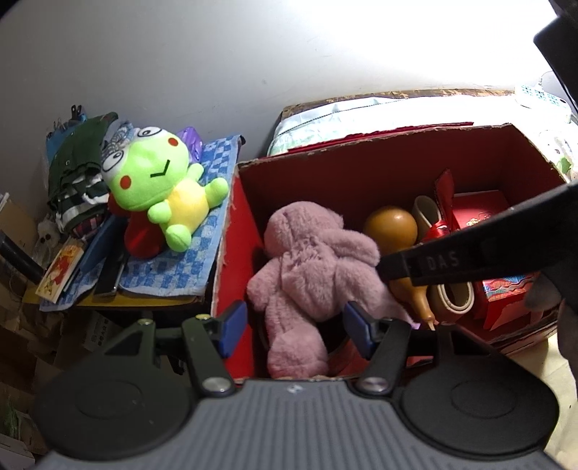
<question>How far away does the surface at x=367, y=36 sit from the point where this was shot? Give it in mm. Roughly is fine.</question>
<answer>462</answer>
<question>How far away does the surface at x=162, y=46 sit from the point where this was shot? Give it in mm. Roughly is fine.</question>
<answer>463</answer>
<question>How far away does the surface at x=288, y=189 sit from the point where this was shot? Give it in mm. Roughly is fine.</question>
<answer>256</answer>
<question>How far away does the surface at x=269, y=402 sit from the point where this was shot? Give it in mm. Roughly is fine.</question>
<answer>54</answer>
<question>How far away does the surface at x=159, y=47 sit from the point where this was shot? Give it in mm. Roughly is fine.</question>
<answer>463</answer>
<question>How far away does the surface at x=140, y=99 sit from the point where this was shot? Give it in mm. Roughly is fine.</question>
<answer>570</answer>
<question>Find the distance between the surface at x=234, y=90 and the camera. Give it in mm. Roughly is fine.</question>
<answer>581</answer>
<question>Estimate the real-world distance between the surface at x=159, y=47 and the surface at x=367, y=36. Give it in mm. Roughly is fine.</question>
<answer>493</answer>
